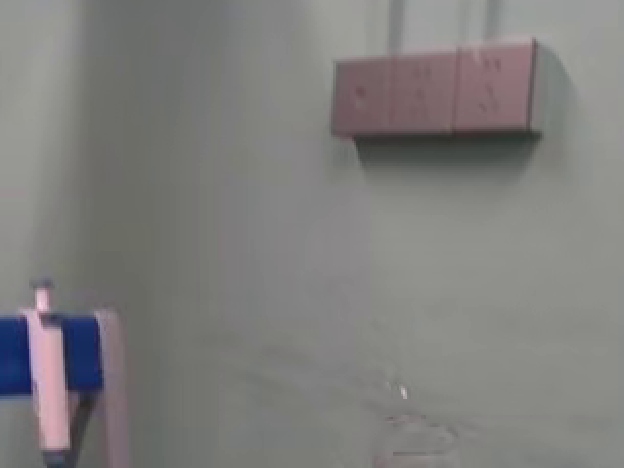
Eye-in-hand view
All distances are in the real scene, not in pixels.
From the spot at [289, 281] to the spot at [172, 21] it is 47.5cm.
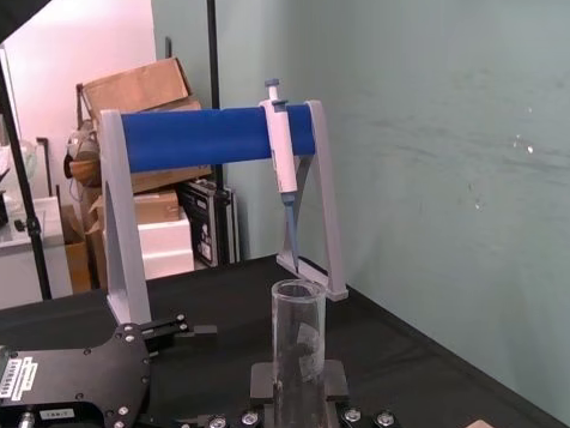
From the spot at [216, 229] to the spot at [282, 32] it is 70.4cm.
